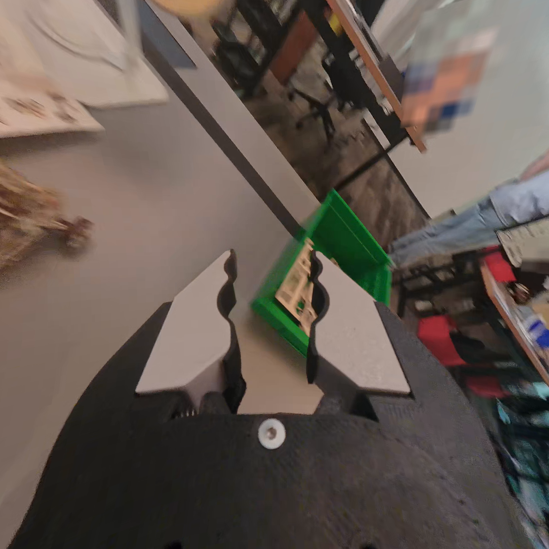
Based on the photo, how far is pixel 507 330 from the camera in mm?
1820

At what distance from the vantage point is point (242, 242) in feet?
1.323

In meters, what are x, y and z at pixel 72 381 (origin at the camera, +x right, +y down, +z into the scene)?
(-0.187, 0.098, 0.213)

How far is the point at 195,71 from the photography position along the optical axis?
0.488 m

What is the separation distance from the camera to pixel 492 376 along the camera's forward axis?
2378 mm

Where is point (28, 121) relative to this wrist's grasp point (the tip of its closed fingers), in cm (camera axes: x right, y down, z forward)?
(-26.5, -15.0, 9.6)

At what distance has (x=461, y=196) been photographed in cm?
384.6

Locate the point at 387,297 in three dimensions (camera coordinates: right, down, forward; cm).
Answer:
(21.8, 4.4, 44.6)

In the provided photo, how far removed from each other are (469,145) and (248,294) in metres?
4.642

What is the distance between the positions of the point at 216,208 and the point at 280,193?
0.614 ft

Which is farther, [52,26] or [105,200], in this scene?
[52,26]

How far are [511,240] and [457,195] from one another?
354.1 cm

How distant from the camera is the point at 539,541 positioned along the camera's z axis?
214.5cm

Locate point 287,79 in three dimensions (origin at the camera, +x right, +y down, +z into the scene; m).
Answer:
(0.137, -2.012, 2.378)

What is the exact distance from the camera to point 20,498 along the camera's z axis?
0.568 feet

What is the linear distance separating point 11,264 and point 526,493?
4403 millimetres

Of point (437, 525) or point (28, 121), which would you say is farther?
point (28, 121)

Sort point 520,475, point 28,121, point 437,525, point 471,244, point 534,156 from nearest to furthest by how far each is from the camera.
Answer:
point 437,525, point 28,121, point 471,244, point 520,475, point 534,156

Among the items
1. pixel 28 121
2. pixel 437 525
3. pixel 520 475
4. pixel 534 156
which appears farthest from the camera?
pixel 534 156

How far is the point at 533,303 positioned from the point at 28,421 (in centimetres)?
318.4

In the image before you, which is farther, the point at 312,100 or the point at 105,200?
the point at 312,100

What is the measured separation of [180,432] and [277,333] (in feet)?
1.104

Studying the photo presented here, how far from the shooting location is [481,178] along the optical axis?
3.585 m

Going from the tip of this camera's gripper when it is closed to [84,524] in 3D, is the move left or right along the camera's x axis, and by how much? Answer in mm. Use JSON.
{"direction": "left", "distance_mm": 32}

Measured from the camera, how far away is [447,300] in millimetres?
2357

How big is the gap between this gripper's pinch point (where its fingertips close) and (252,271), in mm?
243

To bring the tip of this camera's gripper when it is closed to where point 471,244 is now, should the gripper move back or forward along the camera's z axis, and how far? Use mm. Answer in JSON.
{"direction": "forward", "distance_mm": 1666}
